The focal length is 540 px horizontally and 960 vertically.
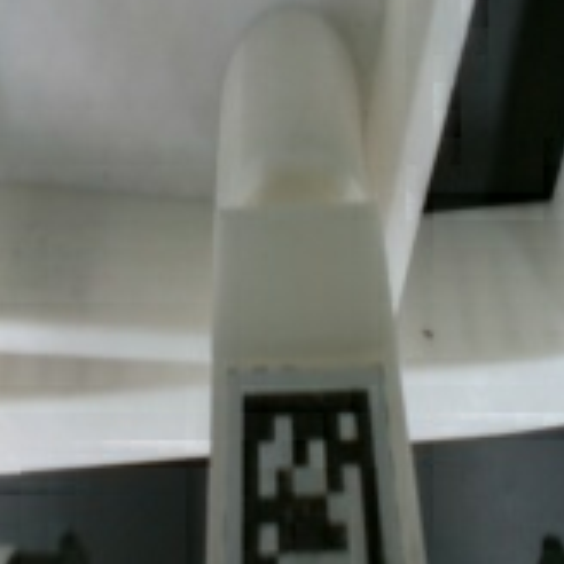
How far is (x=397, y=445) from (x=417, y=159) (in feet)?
0.116

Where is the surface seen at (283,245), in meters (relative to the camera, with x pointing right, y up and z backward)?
(0.000, 0.004, -0.095)

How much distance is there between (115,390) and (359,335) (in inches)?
2.95

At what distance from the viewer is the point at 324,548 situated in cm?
7.7

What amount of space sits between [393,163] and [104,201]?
0.250ft

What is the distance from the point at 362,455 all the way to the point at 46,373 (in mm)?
92

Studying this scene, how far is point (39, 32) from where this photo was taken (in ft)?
0.394

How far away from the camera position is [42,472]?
0.214m

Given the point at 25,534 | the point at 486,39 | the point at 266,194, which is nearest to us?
the point at 266,194

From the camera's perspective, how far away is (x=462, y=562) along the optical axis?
0.260 metres

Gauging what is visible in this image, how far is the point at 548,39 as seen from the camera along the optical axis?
129mm

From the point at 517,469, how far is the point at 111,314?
16.8 centimetres

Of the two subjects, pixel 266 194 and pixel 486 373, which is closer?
pixel 266 194

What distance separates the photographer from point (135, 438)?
147 millimetres

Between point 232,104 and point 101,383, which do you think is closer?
point 232,104

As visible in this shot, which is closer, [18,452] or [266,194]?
[266,194]

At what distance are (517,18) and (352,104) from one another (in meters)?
0.042

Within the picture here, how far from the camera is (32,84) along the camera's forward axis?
12.6cm

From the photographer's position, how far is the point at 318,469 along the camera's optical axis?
0.265ft

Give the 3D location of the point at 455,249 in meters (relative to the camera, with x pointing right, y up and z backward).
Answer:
(0.047, 0.005, -0.148)

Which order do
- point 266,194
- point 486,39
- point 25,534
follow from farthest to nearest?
point 25,534
point 486,39
point 266,194

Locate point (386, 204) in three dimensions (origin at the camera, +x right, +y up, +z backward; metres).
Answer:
(0.022, 0.009, -0.113)

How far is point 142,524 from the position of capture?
0.773 feet
